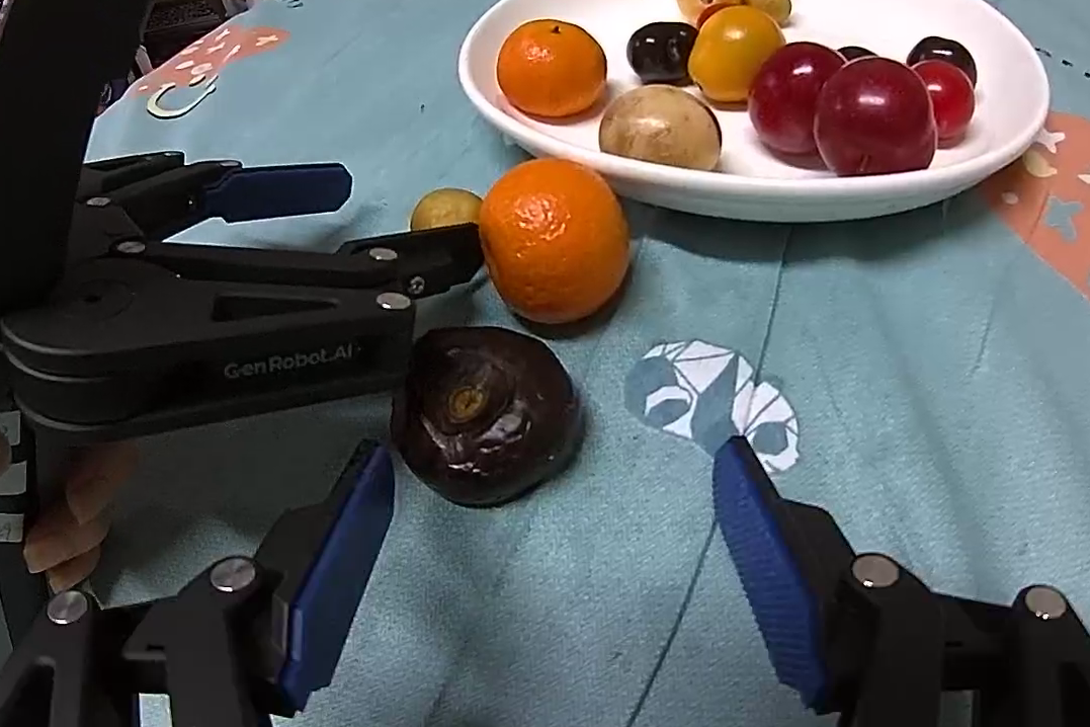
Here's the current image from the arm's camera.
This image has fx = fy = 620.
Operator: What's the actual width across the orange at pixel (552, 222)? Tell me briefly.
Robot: For the orange at pixel (552, 222), the width is 3.8 cm.
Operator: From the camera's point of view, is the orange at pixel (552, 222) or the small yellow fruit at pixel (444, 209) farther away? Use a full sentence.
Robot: Of the two, the small yellow fruit at pixel (444, 209) and the orange at pixel (552, 222), the farther is the small yellow fruit.
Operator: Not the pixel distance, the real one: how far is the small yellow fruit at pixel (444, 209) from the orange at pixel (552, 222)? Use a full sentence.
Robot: Measured point to point, the small yellow fruit at pixel (444, 209) and the orange at pixel (552, 222) are 5.4 cm apart.
